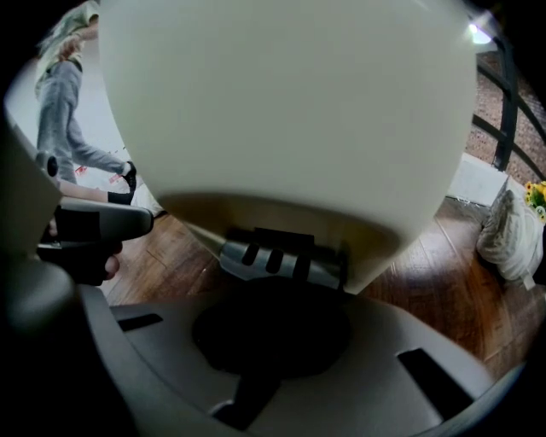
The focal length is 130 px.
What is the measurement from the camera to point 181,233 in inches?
8.18

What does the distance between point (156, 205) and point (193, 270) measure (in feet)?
0.79

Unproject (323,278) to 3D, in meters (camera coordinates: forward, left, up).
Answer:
(0.106, -0.045, -0.055)

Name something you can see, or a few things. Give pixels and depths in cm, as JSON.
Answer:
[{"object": "silver pedal", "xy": [281, 261], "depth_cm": 11.6}]

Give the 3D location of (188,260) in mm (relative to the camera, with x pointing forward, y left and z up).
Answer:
(155, 117, -60)

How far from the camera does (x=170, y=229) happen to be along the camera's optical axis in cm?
22.6

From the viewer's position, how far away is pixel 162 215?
283 mm

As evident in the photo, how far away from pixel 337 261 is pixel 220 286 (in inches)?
4.73

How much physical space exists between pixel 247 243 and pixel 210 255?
75 mm

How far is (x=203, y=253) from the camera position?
163 millimetres

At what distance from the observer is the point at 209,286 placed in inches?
4.84

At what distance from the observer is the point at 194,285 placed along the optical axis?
0.12 metres

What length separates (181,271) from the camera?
142 mm

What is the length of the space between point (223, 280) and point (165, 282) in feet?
0.30

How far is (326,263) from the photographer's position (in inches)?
4.31
